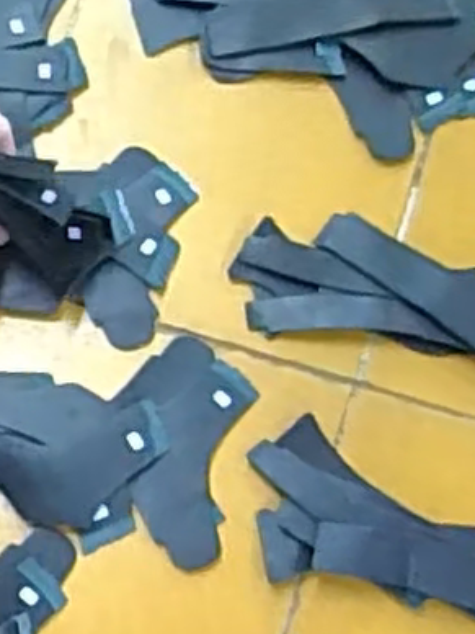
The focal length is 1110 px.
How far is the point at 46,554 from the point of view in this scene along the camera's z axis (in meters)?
0.514

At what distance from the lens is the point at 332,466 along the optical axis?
525 mm

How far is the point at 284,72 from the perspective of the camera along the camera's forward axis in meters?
0.609

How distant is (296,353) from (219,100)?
147mm

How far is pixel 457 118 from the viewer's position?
60.5cm

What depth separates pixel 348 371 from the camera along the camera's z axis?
1.817 ft

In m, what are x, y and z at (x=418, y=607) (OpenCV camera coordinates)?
(0.085, 0.136, 0.514)

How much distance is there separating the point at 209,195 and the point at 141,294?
0.214 feet

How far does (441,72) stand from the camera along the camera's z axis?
60.9cm

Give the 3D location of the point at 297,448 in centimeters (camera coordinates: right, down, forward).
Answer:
(2.9, 6.3, 53.1)

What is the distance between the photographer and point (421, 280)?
56.3 centimetres

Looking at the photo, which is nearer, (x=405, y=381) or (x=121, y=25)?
(x=405, y=381)

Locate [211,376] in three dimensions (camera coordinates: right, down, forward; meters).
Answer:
(-0.013, 0.030, 0.548)

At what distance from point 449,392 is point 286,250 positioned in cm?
10.8

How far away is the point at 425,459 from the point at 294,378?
7.5 cm

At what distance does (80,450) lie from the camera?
0.528 m

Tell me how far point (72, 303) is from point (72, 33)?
0.154 m

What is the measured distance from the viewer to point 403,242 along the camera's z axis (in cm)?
57.2

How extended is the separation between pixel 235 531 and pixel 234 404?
63mm
